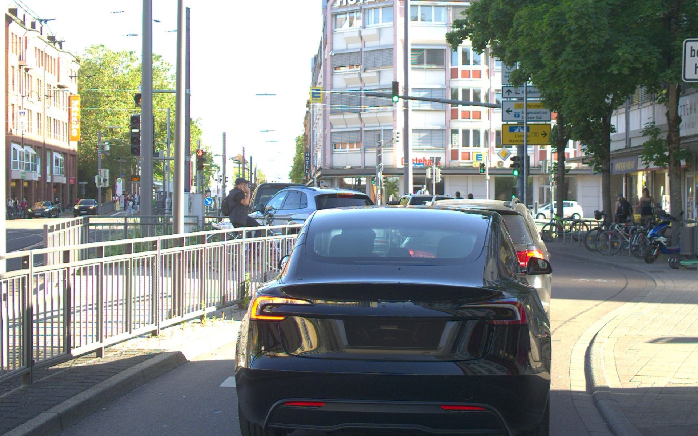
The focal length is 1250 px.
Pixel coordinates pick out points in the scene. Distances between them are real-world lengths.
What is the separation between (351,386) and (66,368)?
160 inches

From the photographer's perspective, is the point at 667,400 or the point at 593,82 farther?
the point at 593,82

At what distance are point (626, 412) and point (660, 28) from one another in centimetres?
2074

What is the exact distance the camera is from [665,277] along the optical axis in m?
23.9

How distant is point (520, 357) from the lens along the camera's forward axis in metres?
6.67

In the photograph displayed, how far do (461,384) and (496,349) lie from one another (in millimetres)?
328

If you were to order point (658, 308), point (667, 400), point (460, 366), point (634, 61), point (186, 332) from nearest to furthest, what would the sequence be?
point (460, 366) < point (667, 400) < point (186, 332) < point (658, 308) < point (634, 61)

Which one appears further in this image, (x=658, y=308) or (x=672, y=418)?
(x=658, y=308)

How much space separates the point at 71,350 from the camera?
31.6ft

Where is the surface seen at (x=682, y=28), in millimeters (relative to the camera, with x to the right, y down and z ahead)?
(8151, -4465, 30183)

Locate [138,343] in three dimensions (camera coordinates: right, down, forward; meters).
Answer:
(-1.89, 1.18, 11.32)

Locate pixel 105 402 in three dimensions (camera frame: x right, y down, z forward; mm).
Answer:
(-1676, 1305, 8641)

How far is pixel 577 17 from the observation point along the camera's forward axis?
2825 cm

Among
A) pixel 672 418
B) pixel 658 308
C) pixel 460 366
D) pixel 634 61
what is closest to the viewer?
pixel 460 366

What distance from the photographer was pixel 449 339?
261 inches

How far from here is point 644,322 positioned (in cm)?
1492

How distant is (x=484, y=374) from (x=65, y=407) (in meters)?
3.06

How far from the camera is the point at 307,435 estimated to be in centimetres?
668

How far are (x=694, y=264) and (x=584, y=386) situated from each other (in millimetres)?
17622

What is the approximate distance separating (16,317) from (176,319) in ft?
12.8

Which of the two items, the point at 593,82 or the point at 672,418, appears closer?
the point at 672,418

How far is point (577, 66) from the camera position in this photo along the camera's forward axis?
28111 mm

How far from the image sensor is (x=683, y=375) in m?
10.5
